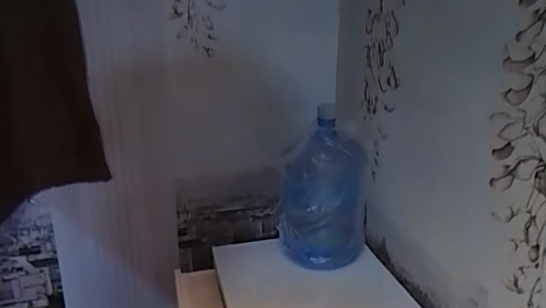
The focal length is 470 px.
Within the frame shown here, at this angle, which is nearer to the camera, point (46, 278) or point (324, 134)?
point (324, 134)

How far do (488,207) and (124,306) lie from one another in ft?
5.053

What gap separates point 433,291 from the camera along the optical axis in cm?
125.0

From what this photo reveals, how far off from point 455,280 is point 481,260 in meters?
0.116

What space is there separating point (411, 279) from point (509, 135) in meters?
0.526

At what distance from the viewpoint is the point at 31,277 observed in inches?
74.63

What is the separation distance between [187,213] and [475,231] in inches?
44.48

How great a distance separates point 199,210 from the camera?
1925 mm

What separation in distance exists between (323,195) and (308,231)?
0.460 ft

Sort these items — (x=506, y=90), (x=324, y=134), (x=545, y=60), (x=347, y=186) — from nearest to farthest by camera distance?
1. (x=545, y=60)
2. (x=506, y=90)
3. (x=347, y=186)
4. (x=324, y=134)

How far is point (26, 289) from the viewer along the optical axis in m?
1.884

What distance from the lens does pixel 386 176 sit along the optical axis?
169.3cm

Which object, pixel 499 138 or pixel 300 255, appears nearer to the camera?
pixel 499 138

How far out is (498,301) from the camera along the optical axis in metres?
1.029

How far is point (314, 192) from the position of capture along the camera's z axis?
1360 millimetres

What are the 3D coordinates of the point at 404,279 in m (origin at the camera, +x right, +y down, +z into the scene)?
(0.391, 0.372, 1.383)

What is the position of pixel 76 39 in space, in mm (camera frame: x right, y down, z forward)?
(-861, -500, 2044)

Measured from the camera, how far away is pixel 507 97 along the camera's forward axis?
3.434 feet

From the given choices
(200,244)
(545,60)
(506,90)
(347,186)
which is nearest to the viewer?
(545,60)

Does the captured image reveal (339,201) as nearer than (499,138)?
No

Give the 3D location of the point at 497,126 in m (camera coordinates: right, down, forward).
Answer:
(0.506, -0.063, 1.051)

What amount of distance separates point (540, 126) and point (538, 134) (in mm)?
17

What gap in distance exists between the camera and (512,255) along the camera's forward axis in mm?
994
